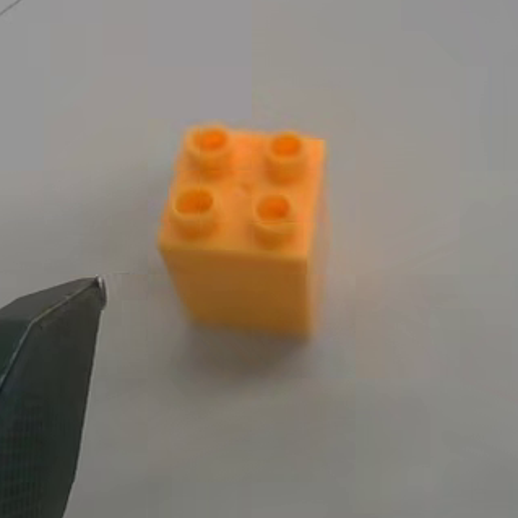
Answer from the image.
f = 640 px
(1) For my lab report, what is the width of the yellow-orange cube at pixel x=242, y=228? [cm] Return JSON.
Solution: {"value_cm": 2.9}
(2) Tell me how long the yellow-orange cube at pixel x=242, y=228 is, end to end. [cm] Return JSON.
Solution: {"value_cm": 4.3}
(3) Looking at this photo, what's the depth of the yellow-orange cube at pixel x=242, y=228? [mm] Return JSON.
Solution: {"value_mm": 121}
